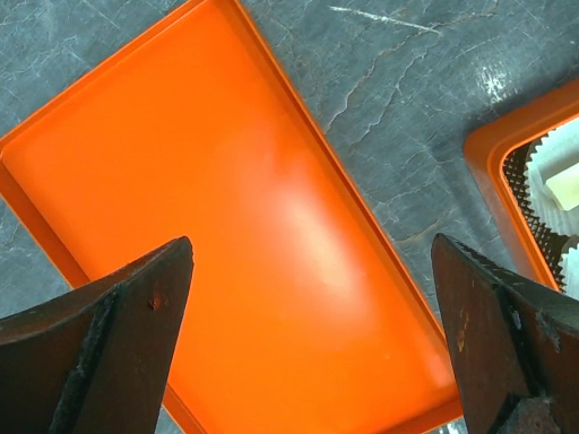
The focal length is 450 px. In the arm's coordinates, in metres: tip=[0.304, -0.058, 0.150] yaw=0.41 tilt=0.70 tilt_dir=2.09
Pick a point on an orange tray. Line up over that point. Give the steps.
Orange tray: pixel (311, 355)
Where the gripper would land: (333, 179)
Error right in the image: about -0.015 m
Error up in the image: about -0.128 m
Image right, in the arm's axes = (cos(yaw), sin(yaw)) = (cos(0.41), sin(0.41)) = (0.917, 0.399)
Image up, in the arm's axes = (-sin(yaw), cos(yaw)) = (-0.399, 0.917)
Move = error right * image right + error up * image up = -0.015 * (0.917, 0.399) + (-0.128) * (-0.399, 0.917) = (0.037, -0.123) m
New position = tip + move = (0.304, -0.058) + (0.037, -0.123) = (0.341, -0.181) m
Length of the move = sqrt(0.037^2 + (-0.123)^2) = 0.128 m
Lined up already (within 0.02 m)? 0.128 >= 0.02, so no
